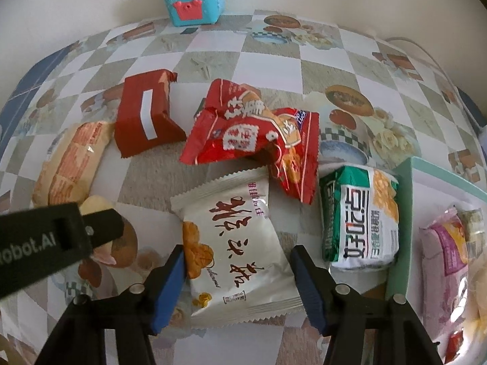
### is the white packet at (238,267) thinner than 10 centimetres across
Yes.

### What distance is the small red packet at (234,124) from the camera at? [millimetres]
108 millimetres from the camera.

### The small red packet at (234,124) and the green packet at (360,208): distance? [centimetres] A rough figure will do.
Somewhere around 9 centimetres.

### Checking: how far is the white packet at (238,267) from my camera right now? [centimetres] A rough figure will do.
Estimated at 10 centimetres.

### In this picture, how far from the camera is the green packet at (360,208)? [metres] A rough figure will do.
Its depth is about 0.11 metres.

